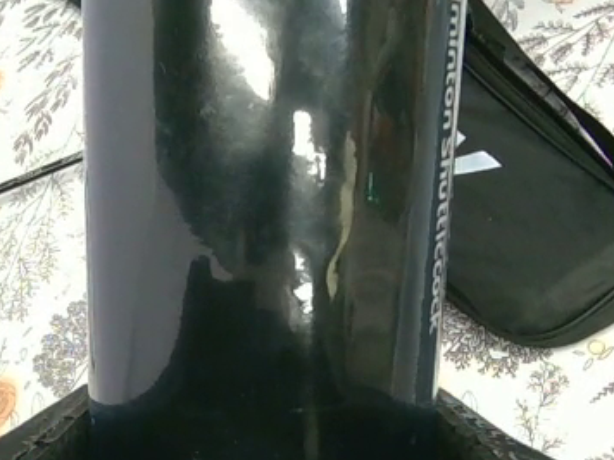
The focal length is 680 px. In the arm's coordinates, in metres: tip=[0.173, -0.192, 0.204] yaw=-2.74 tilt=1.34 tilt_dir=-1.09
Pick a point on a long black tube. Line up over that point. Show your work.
Long black tube: at (273, 38)
Where the gripper would land: (261, 403)
Offset right in the picture: about 0.025 m
Offset up in the picture: about 0.023 m
Picture right, in the arm's axes = (cos(yaw), sin(yaw)) = (cos(-2.74), sin(-2.74)) = (-0.920, -0.391)
Picture up, in the arm's axes = (-sin(yaw), cos(yaw)) = (0.391, -0.920)
Move = offset right * picture right + offset up * picture up = 0.025 * (-0.920, -0.391) + 0.023 * (0.391, -0.920) = (-0.014, -0.031) m
Goal = tip + move = (0.173, -0.192) + (-0.014, -0.031) = (0.159, -0.223) m
Distance to move = sqrt((-0.014)^2 + (-0.031)^2) = 0.034 m
Lined up before the move (within 0.02 m)? 0.034 >= 0.02, so no
